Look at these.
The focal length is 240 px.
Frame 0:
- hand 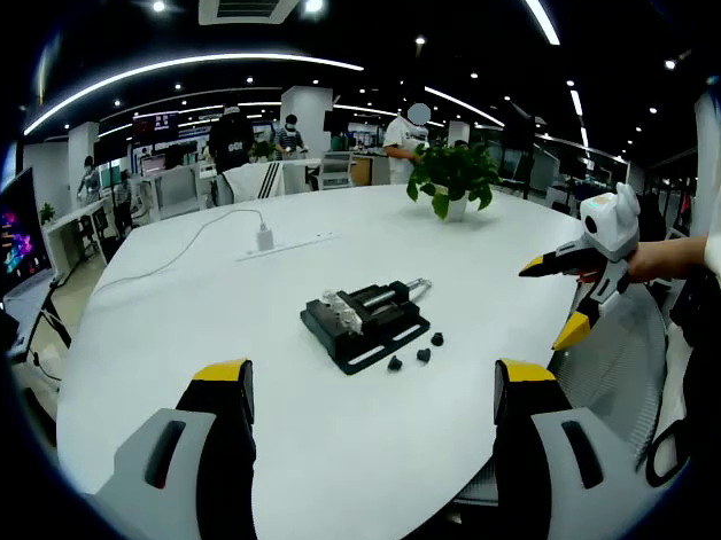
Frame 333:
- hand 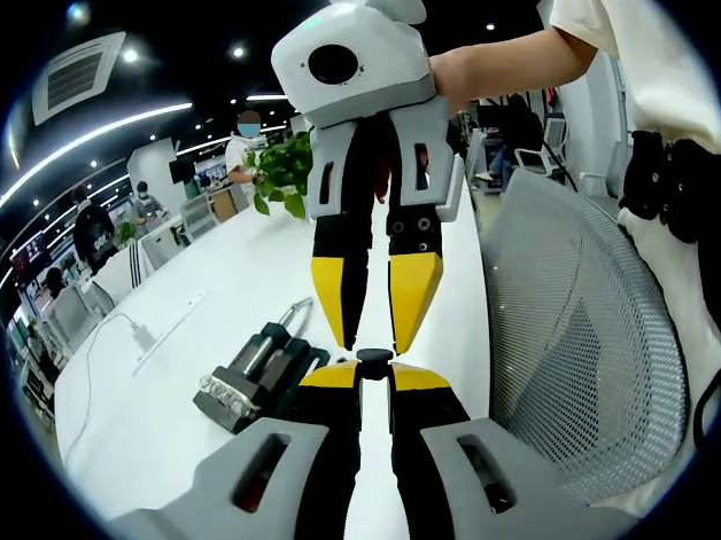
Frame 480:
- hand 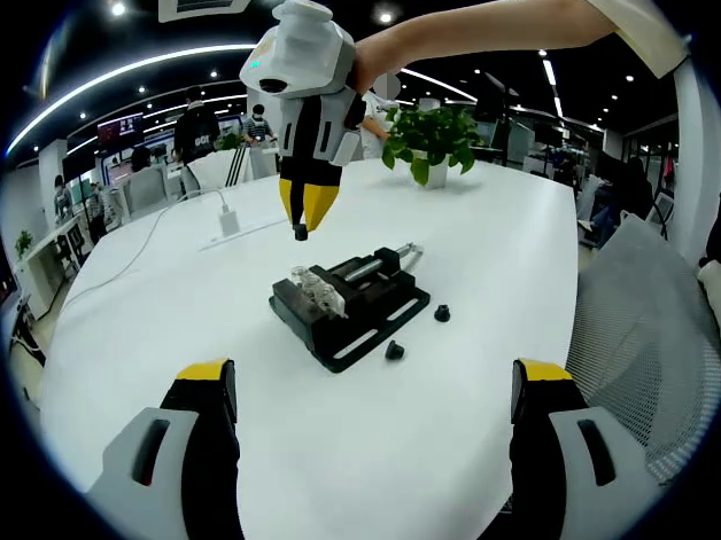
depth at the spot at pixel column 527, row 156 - 3.587 metres
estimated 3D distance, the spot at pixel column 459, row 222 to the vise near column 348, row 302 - 0.381 metres
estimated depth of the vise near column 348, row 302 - 0.223 metres
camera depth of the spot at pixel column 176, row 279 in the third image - 0.328 metres
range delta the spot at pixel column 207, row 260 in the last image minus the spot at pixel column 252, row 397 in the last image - 0.201 metres
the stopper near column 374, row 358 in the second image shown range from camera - 0.114 metres
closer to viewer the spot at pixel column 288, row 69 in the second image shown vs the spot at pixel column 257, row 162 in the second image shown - the spot at pixel column 288, row 69 in the second image shown
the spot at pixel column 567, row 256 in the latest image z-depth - 0.366 metres
